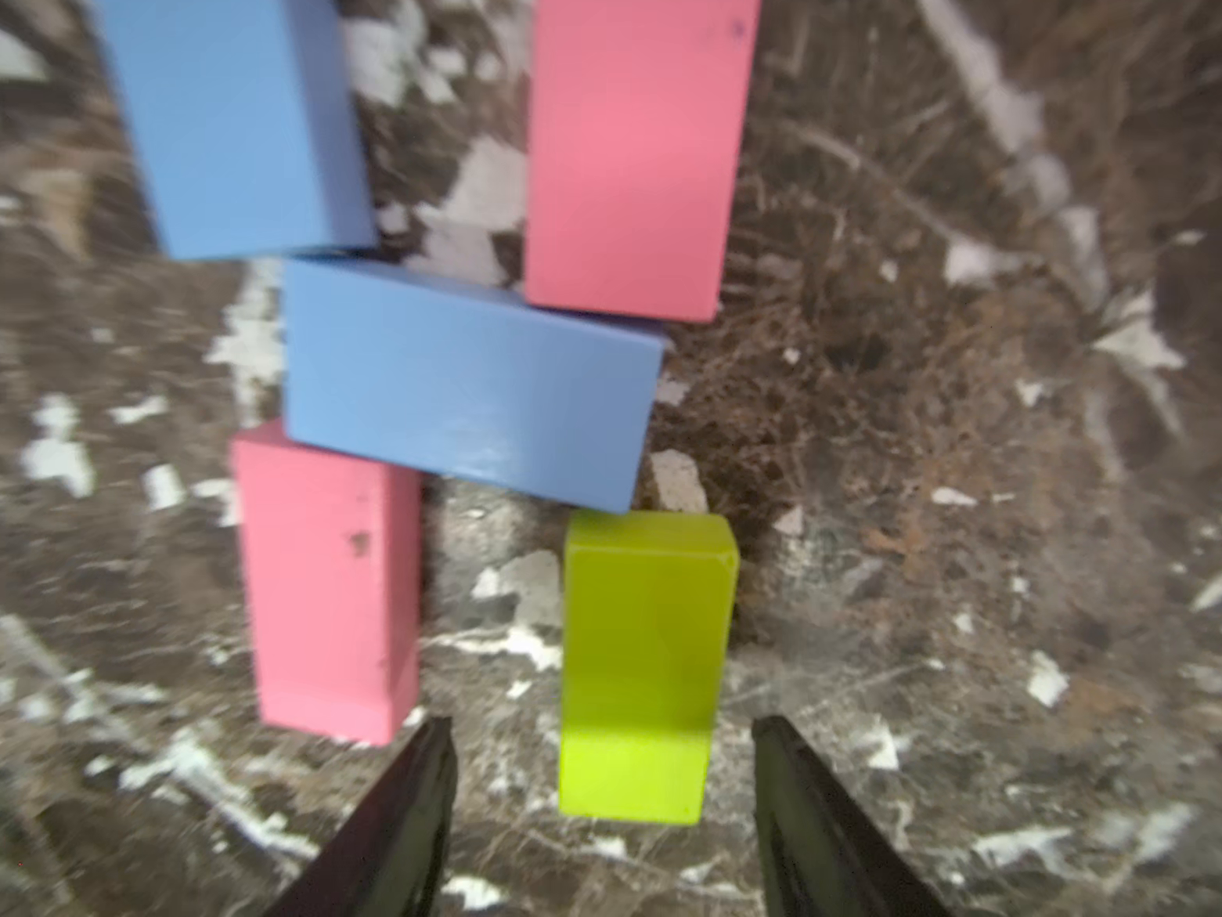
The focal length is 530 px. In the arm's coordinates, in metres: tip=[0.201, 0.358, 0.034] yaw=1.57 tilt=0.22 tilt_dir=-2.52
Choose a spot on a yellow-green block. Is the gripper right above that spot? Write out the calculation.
Yellow-green block: at (641, 668)
Spot straight below the gripper: (609, 719)
Offset right in the picture ≈ 0.006 m
Offset up in the picture ≈ 0.011 m
Picture right, in the arm's axes = (cos(yaw), sin(yaw)) = (cos(1.57), sin(1.57)) = (0.001, 1.000)
Picture up, in the arm's axes = (-sin(yaw), cos(yaw)) = (-1.000, 0.001)
Move = offset right × picture right + offset up × picture up = 0.006 × (0.001, 1.000) + 0.011 × (-1.000, 0.001) = (-0.011, 0.006) m
Goal = tip + move = (0.201, 0.358) + (-0.011, 0.006) = (0.190, 0.364) m
Distance to move = √((-0.011)² + 0.006²) = 0.013 m
Lined up (within 0.02 m)? 0.013 < 0.02, so yes
